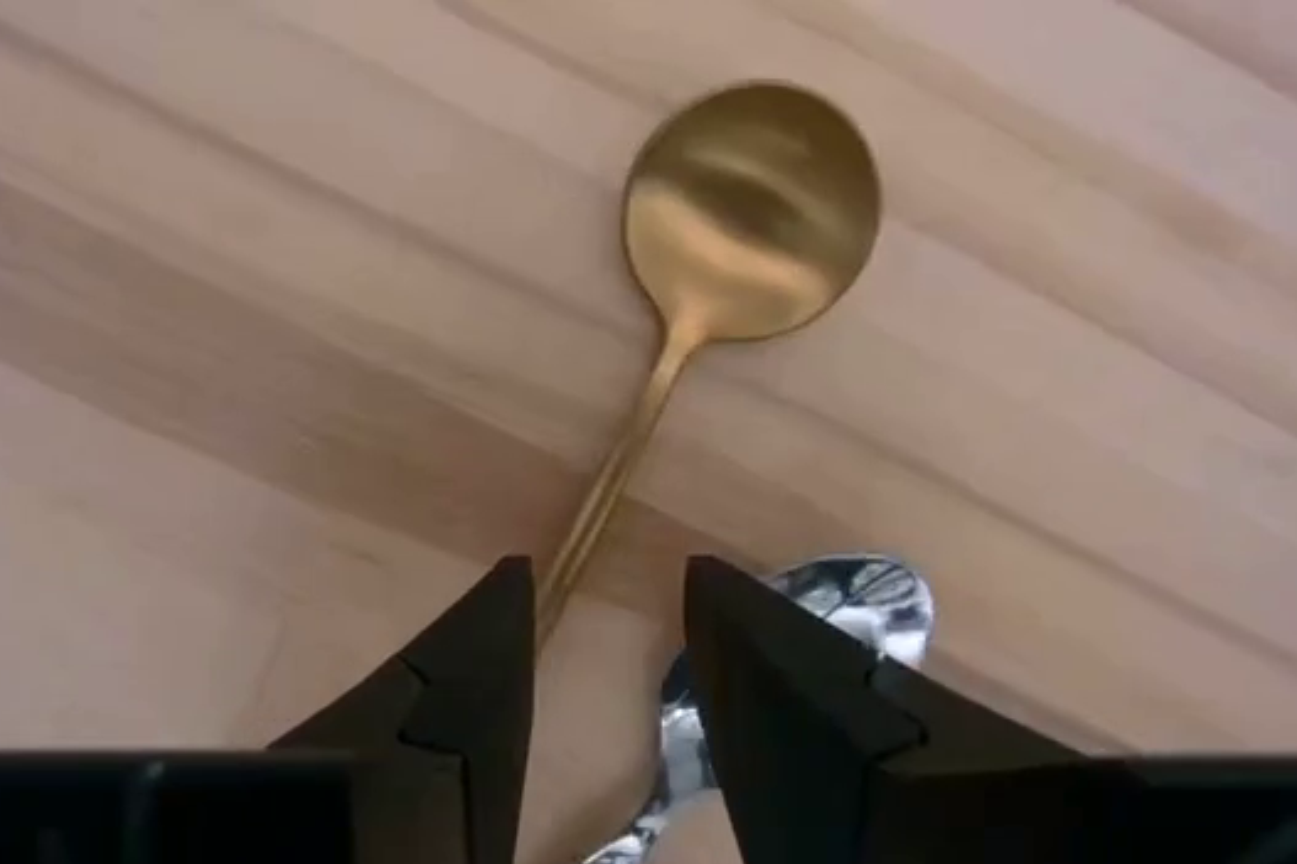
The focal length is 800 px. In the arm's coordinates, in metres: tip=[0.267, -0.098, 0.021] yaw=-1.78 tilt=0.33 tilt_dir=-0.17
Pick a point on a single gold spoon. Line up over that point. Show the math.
Single gold spoon: pixel (751, 183)
Spot straight below the gripper: (608, 552)
Gap right in the image ≈ 0.022 m
Gap up in the image ≈ 0.061 m
Image right, in the arm's axes = (cos(yaw), sin(yaw)) = (cos(-1.78), sin(-1.78)) = (-0.208, -0.978)
Image up, in the arm's axes = (-sin(yaw), cos(yaw)) = (0.978, -0.208)
Move = gap right * image right + gap up * image up = 0.022 * (-0.208, -0.978) + 0.061 * (0.978, -0.208) = (0.055, -0.034) m
Target = tip + move = (0.267, -0.098) + (0.055, -0.034) = (0.322, -0.132) m
Distance to move = sqrt(0.055^2 + (-0.034)^2) = 0.065 m
Lined up to begin with (within 0.02 m)? 0.065 >= 0.02, so no
